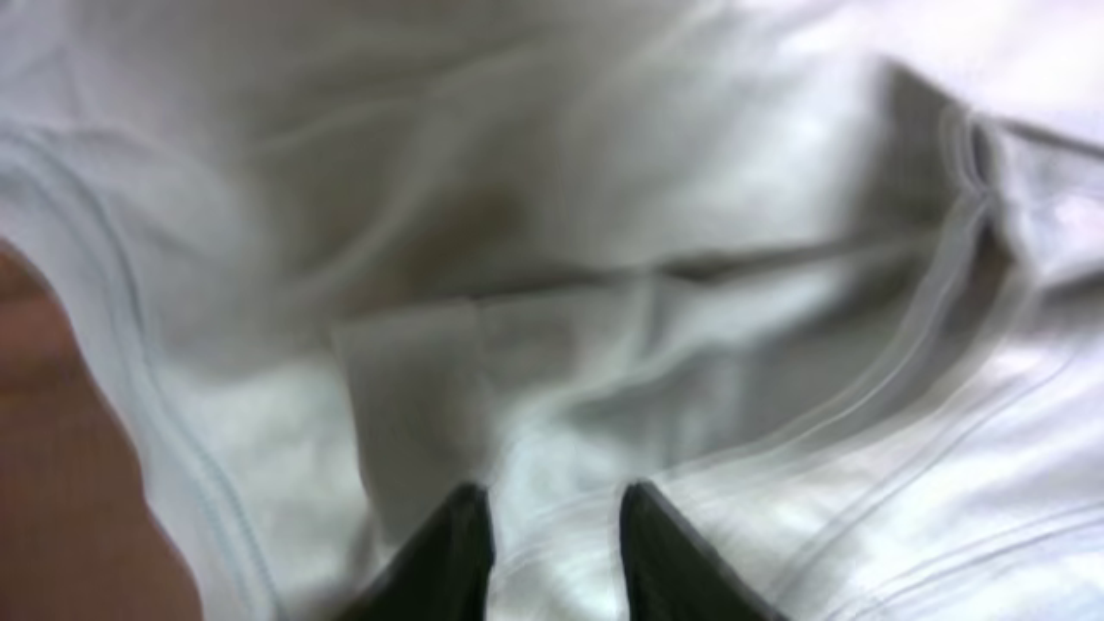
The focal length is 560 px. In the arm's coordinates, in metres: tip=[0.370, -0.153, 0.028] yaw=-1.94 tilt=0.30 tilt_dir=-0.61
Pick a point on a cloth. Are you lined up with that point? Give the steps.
Cloth: pixel (549, 249)
Spot straight below the gripper: (541, 435)
Offset right in the picture ≈ 0.002 m
Offset up in the picture ≈ 0.043 m
Picture right, in the arm's axes = (cos(yaw), sin(yaw)) = (cos(-1.94), sin(-1.94)) = (-0.361, -0.933)
Picture up, in the arm's axes = (-sin(yaw), cos(yaw)) = (0.933, -0.361)
Move = offset right × picture right + offset up × picture up = 0.002 × (-0.361, -0.933) + 0.043 × (0.933, -0.361) = (0.039, -0.017) m
New position = tip + move = (0.370, -0.153) + (0.039, -0.017) = (0.409, -0.170) m
Distance to move = √(0.039² + (-0.017)²) = 0.043 m
Lined up (within 0.02 m)? 0.043 ≥ 0.02, so no
